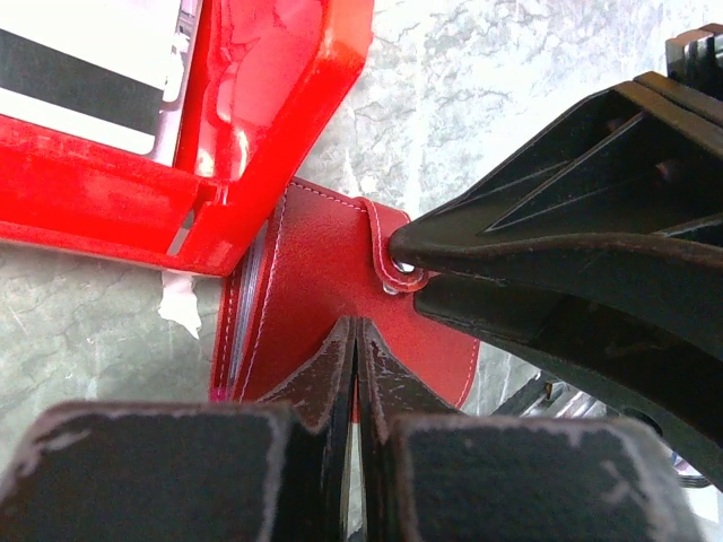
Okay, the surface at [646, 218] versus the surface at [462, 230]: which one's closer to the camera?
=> surface at [646, 218]
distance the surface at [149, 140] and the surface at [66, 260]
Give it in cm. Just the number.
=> 3.9
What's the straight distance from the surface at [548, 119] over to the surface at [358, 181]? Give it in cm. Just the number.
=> 15.6
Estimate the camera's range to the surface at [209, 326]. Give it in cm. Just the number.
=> 14.2
